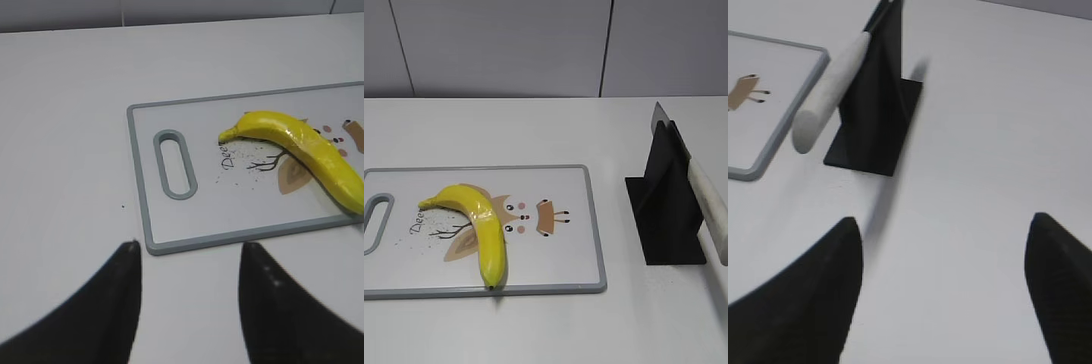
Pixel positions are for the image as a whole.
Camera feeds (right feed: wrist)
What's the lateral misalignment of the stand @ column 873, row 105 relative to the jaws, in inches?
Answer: Left by 2.7 in
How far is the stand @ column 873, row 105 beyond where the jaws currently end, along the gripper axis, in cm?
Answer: About 27.0 cm
